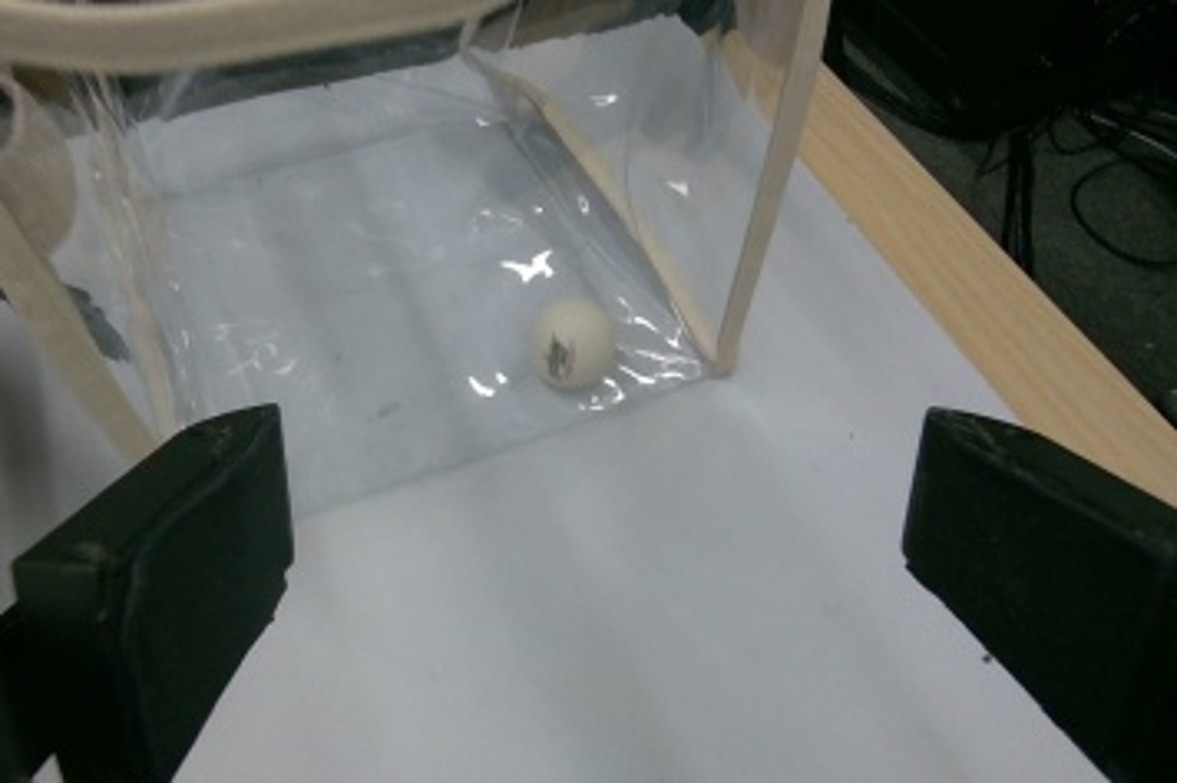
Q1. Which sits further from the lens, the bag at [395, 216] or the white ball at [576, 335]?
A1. The bag is further.

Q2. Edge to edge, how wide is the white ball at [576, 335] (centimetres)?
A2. Approximately 3.9 centimetres.

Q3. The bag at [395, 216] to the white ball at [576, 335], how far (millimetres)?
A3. About 127 millimetres, straight-line.

